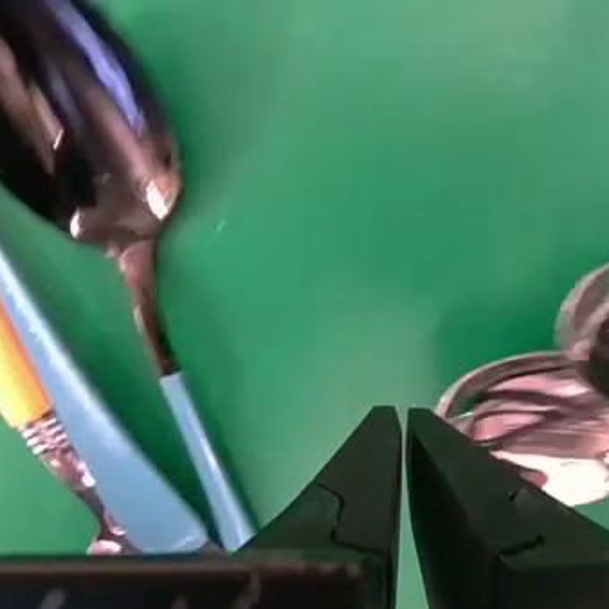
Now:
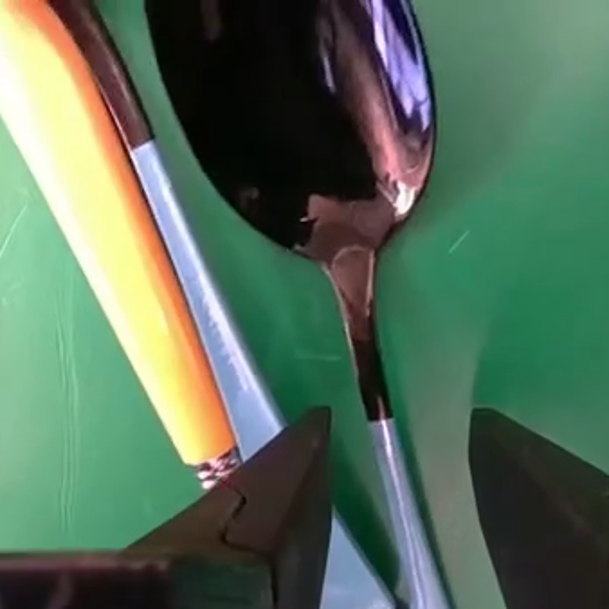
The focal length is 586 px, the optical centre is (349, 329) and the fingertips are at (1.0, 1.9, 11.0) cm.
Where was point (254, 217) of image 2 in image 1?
[51, 216]
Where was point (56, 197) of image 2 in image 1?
out of view
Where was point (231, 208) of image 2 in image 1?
[29, 208]
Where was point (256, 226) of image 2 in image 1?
[54, 223]
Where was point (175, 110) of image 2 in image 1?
out of view
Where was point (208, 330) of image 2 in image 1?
[16, 317]
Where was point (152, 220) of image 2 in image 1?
out of view
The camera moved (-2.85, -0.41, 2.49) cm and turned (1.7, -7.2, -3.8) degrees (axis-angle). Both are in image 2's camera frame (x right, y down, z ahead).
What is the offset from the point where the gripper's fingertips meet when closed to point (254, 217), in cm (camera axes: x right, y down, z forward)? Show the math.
In image 1: (51, 216)
Lens distortion: small
With the camera's turn undone = (51, 216) rotated by (-1.7, 7.2, 3.8) degrees = (147, 223)
Parallax in x = 147 - 254 = -107 px
Pixels from centre = 147 - 349 = -202 px
Depth = (focal length · move right - pixels from centre · move ahead) / parallax = (586 · (-2.85) - (-202) · 2.49) / (-107) = (-1670.1 - (-502.98)) / (-107) = -1167.12 / (-107) = 10.9 cm
Right of the camera = (x - centre x) · depth / focal length = (254 - 349) · 10.9 / 586 = -1.8 cm
Down from the camera = (y - centre y) · depth / focal length = (217 - 329) · 10.9 / 586 = -2.1 cm
Offset = (right, down, depth) - fingertips = (-1.8, -2.1, 10.9) - (1.0, 1.9, 11.0) = (-2.8, -4.0, -0.1) cm
Is that point where the fingertips would close? no
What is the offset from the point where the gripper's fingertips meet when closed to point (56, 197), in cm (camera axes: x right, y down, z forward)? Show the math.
In image 1: out of view, so can't triangulate
Depth ≈ 10.5 cm
Right of the camera = (x - centre x) · depth / focal length = (56 - 349) · 10.5 / 586 = -5.2 cm
Down from the camera = (y - centre y) · depth / focal length = (197 - 329) · 10.5 / 586 = -2.4 cm
Offset = (right, down, depth) - fingertips = (-5.2, -2.4, 10.5) - (1.0, 1.9, 11.0) = (-6.2, -4.3, -0.5) cm
Is that point where the fingertips would close? no
